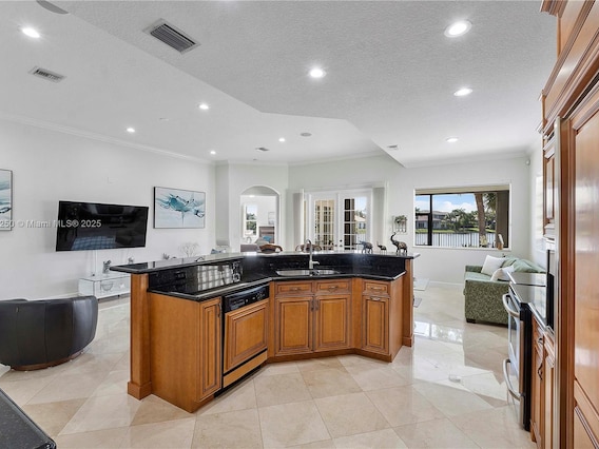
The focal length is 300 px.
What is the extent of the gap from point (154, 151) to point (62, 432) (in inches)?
224

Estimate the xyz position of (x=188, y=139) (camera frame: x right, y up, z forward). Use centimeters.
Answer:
(-220, 168, 605)

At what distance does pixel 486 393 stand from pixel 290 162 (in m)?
6.75

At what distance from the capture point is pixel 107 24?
2041 millimetres

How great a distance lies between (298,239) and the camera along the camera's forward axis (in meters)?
8.20

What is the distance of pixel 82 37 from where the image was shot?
272 centimetres

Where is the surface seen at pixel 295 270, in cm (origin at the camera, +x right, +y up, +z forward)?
(-4, -56, 373)

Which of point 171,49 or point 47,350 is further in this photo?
point 47,350

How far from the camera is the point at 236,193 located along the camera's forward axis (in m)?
7.92

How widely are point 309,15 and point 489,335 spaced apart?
415 cm

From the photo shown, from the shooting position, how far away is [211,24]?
2.06 meters

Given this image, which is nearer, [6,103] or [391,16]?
[391,16]

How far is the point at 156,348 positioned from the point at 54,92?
11.9 feet

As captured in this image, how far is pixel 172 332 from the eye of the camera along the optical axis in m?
2.41

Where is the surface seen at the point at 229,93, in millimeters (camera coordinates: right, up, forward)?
(-705, 1326, 3079)

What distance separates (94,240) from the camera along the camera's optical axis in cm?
560

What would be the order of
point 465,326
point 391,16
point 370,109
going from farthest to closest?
point 465,326 > point 370,109 > point 391,16

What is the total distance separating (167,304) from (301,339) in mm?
1410

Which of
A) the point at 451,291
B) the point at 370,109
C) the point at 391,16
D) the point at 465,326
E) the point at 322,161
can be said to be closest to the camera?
the point at 391,16

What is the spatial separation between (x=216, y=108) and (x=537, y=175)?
17.9 feet

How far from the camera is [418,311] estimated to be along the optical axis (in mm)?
4956

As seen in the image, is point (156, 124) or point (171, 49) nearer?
point (171, 49)

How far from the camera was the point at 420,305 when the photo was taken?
5297 millimetres
